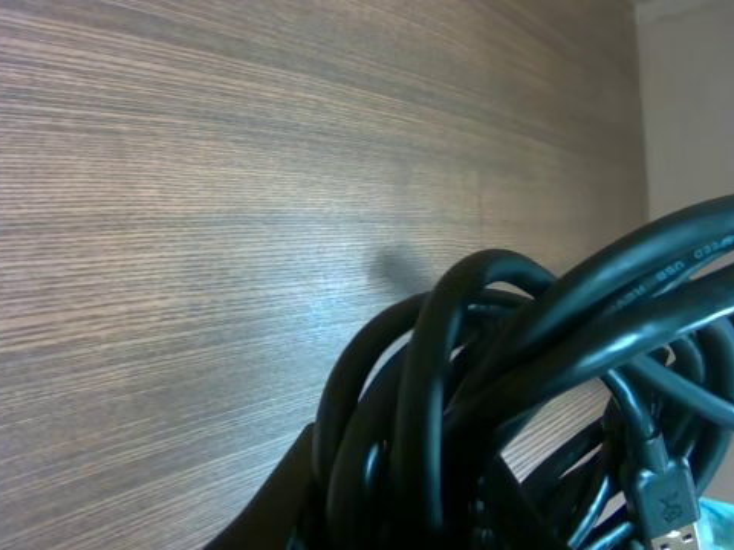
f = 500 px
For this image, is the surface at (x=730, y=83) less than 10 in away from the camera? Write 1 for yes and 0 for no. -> 0
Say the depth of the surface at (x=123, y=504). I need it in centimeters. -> 25.4 cm
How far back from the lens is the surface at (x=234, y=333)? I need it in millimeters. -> 297 mm
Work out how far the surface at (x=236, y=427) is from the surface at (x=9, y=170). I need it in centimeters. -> 17.3 cm
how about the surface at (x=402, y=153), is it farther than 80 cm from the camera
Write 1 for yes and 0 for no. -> 0
